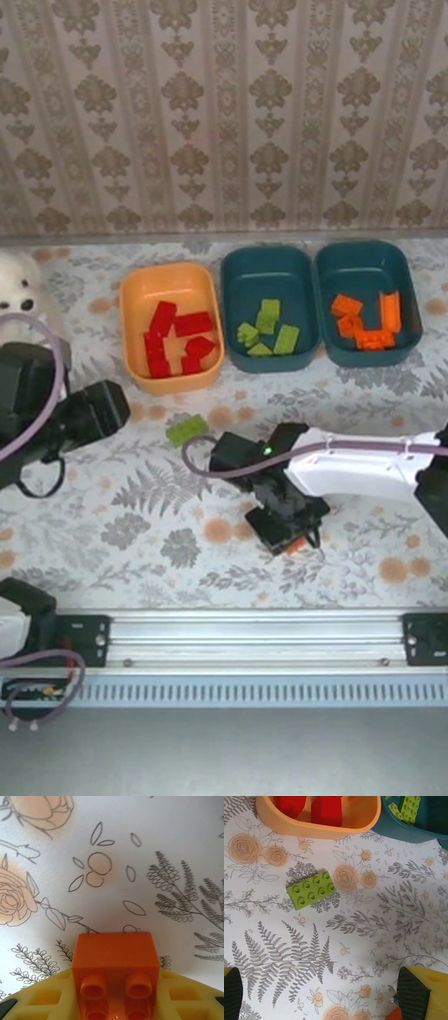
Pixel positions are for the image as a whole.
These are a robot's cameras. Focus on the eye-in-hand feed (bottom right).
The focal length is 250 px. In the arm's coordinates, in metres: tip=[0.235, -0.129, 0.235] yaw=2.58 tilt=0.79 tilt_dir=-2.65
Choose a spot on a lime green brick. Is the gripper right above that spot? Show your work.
Lime green brick: pixel (311, 889)
Spot straight below the gripper: (232, 953)
Error right in the picture: about 0.094 m
Error up in the picture: about 0.079 m
Picture right, in the arm's axes = (cos(yaw), sin(yaw)) = (cos(2.58), sin(2.58)) = (-0.846, 0.533)
Picture up, in the arm's axes = (-sin(yaw), cos(yaw)) = (-0.533, -0.846)
Move = error right * picture right + error up * picture up = 0.094 * (-0.846, 0.533) + 0.079 * (-0.533, -0.846) = (-0.122, -0.017) m
Goal = tip + move = (0.235, -0.129) + (-0.122, -0.017) = (0.113, -0.146) m
Distance to move = sqrt((-0.122)^2 + (-0.017)^2) = 0.123 m
Lined up (within 0.02 m)? 0.123 >= 0.02, so no
